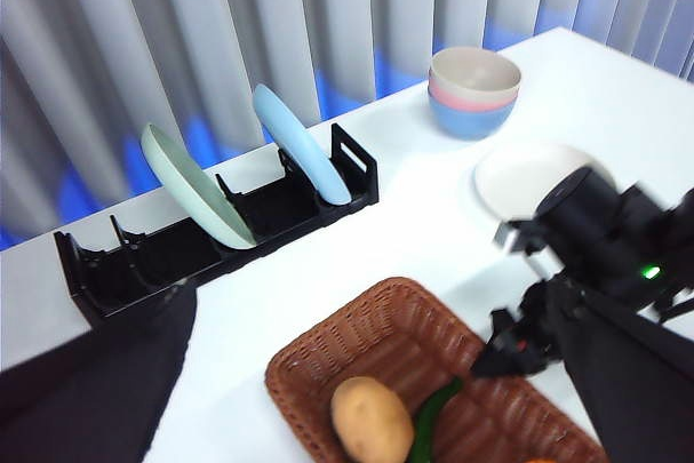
The distance separating the potato from the fingertips is 38 cm.
